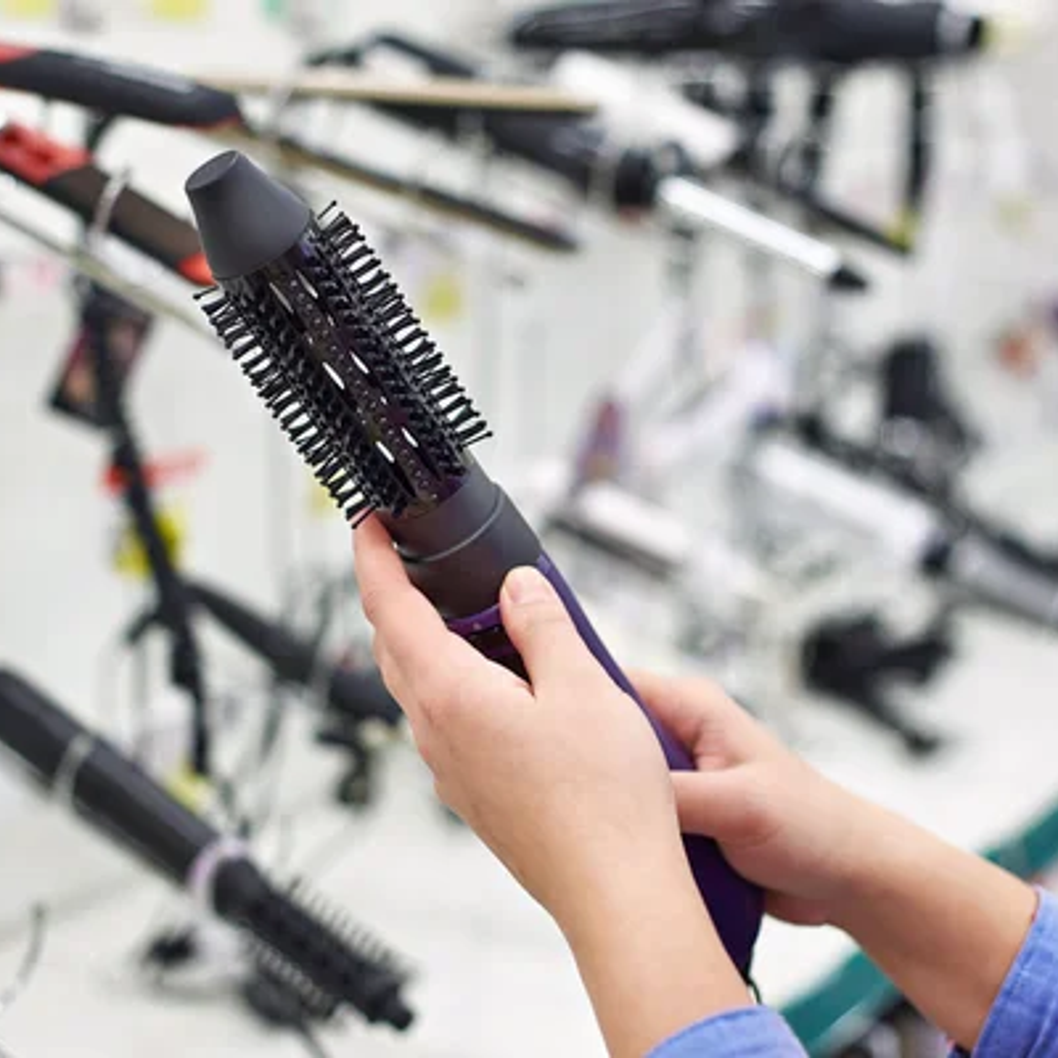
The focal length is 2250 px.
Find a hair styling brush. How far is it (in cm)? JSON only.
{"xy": [392, 429], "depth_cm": 80.9}
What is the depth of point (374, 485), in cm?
81.7
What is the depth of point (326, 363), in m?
0.80
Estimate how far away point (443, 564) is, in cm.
82.1
